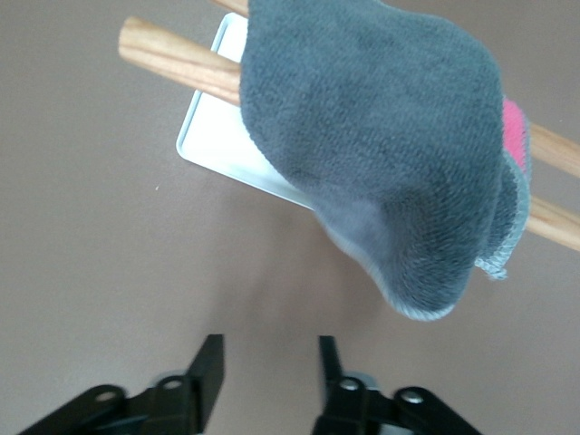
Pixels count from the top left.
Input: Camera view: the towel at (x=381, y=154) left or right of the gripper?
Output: right
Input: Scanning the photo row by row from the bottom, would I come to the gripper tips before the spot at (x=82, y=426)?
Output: no
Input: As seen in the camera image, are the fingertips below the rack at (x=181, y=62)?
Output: yes
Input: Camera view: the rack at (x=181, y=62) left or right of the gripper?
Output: left
